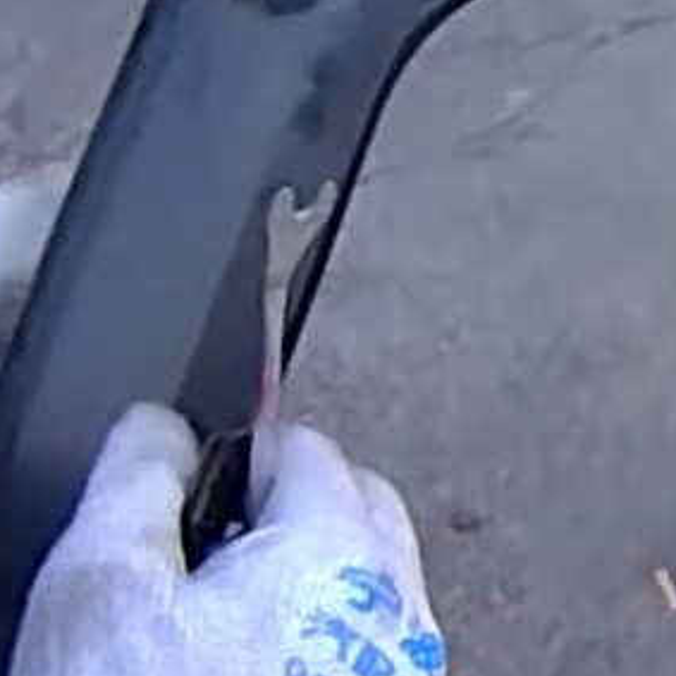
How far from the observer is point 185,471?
44.8 cm

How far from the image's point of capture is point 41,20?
1.877 meters

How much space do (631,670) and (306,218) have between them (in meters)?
1.398

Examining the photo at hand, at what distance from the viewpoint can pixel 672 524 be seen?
5.689 ft

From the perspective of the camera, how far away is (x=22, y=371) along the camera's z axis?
0.529 meters

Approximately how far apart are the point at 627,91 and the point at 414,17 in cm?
146.3

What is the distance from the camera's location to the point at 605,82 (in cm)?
188.8

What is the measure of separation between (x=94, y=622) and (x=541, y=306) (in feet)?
4.623

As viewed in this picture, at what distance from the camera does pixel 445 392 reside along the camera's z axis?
1793 millimetres

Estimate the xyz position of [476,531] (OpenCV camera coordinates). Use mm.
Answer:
(140, 195, 1755)

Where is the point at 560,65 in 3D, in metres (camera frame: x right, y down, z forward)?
(0.242, -0.296, 1.909)

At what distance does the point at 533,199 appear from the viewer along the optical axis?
182.5 centimetres

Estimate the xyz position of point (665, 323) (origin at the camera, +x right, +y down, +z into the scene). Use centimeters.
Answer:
(33.9, -1.6, 179.7)

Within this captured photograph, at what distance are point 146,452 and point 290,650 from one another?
0.076 metres

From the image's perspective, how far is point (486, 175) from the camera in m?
1.903

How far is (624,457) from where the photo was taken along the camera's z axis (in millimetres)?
1752

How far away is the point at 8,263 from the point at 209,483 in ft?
0.459
